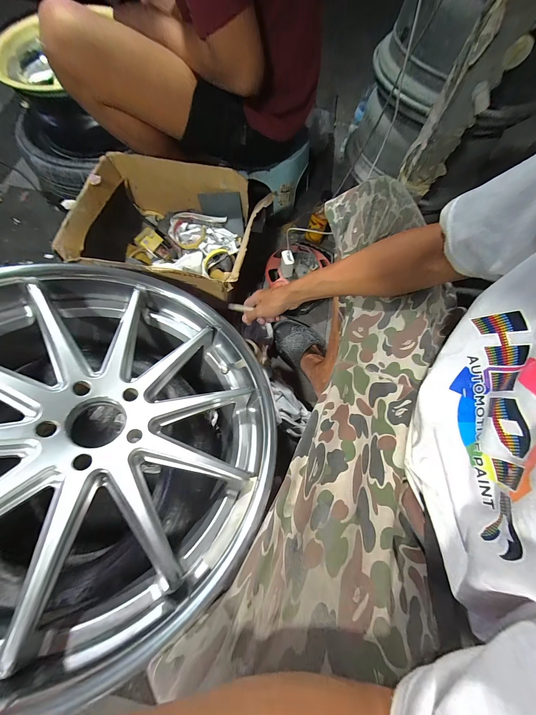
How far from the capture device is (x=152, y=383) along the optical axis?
41.7cm

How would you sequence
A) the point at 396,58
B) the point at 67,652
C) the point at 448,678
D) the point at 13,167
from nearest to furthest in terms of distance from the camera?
the point at 448,678 < the point at 67,652 < the point at 396,58 < the point at 13,167

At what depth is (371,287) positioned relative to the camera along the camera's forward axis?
1.283 ft

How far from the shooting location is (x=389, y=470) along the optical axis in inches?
12.08

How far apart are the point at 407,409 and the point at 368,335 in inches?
4.81

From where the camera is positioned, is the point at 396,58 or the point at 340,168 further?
the point at 340,168

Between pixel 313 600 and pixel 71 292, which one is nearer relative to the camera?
pixel 313 600

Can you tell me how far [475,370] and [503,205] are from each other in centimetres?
16.2

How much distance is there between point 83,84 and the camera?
479 millimetres

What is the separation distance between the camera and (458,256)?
0.945ft

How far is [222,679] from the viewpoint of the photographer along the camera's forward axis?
0.20m

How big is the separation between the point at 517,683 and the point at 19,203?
1.44 metres

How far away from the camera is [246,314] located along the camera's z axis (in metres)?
0.56

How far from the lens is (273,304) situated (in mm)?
488

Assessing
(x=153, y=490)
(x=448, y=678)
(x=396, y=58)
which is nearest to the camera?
(x=448, y=678)

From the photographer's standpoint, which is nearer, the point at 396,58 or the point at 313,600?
the point at 313,600

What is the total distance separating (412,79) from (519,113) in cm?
24.7

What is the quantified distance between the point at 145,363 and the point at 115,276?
0.19 meters

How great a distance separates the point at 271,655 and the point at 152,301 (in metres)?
0.55

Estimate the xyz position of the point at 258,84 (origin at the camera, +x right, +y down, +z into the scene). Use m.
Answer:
(-0.020, -0.589, 0.545)

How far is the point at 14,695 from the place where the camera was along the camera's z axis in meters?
0.22

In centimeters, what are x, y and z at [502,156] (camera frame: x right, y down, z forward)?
(97.8, -83.9, 105.3)

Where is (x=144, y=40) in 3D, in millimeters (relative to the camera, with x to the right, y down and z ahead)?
(-233, -598, 477)
